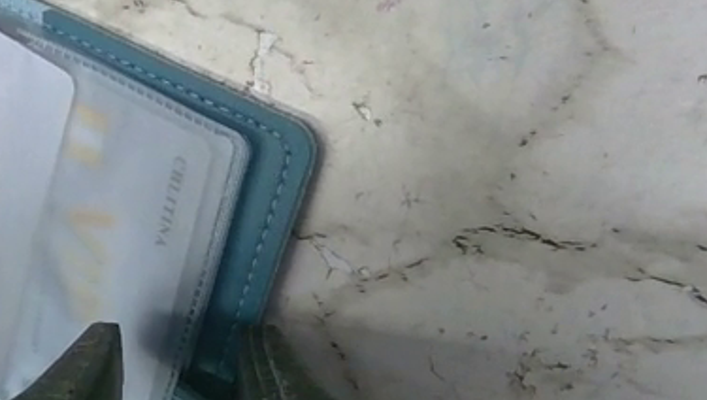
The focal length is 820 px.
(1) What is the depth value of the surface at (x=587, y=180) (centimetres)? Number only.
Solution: 12.0
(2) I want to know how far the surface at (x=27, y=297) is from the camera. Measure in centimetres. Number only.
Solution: 16.6
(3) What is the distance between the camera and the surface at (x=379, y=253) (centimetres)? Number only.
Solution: 13.6
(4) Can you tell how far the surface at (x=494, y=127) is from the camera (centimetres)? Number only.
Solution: 12.3
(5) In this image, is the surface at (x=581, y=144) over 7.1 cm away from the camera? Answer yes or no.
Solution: yes
